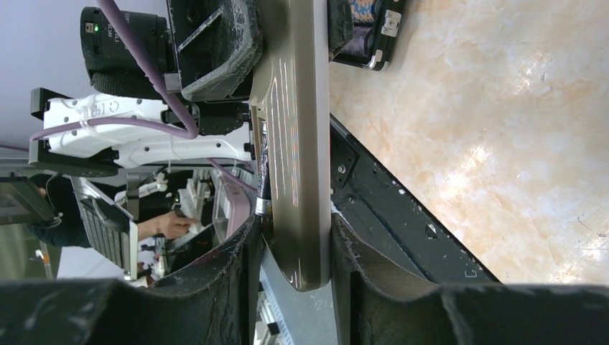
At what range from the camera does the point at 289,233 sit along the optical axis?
0.12m

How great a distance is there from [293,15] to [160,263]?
3.16m

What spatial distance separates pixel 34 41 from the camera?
54.9 cm

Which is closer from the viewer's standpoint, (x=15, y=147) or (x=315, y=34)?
(x=315, y=34)

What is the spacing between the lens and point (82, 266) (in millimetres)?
3221

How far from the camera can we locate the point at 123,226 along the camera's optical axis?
0.73 metres

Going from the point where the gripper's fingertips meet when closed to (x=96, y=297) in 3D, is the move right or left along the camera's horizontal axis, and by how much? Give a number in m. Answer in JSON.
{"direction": "left", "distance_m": 0.018}

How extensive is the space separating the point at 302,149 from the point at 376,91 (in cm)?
38.0

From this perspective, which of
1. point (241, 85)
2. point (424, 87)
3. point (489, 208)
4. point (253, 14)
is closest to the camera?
point (253, 14)

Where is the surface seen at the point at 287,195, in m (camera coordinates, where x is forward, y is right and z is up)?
(0.117, -0.006, -0.008)

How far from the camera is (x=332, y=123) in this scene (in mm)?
549

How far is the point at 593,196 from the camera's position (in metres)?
0.24

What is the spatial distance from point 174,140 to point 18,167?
44.6 cm

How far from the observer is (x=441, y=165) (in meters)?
0.36

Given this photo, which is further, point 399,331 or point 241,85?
point 241,85

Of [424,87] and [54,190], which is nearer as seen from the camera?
[424,87]

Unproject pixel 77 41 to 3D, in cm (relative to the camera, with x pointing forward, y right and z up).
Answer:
(56.7, -42.0, 24.6)

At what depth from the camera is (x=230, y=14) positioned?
104mm

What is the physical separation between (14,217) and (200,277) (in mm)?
883

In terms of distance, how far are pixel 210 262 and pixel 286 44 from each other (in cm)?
7.1

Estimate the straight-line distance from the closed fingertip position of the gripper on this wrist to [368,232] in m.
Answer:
0.34

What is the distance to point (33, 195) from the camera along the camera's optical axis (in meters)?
0.64

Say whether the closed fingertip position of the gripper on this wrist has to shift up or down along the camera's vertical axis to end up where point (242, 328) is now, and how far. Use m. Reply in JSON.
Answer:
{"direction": "down", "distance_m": 0.020}

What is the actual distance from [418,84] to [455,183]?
0.13 m

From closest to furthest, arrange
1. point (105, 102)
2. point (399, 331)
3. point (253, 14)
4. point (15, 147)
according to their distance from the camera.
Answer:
1. point (399, 331)
2. point (253, 14)
3. point (105, 102)
4. point (15, 147)

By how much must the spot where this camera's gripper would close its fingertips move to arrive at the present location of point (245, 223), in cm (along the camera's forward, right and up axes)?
(-2.6, -1.9, 0.1)

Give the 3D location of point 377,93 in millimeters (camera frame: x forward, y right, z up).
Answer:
(452, 106, 119)
